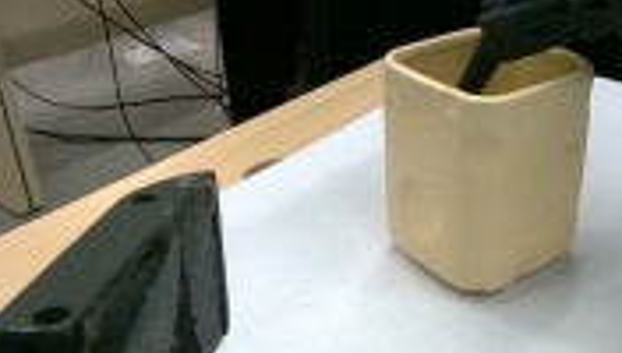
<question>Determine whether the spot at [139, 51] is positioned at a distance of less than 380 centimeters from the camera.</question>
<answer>yep</answer>
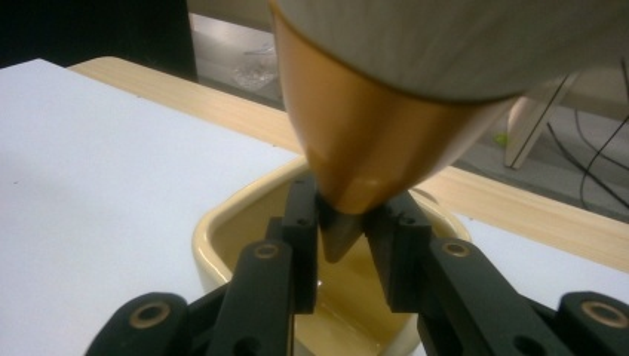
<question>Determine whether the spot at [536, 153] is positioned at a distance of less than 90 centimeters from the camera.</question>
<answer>nope</answer>
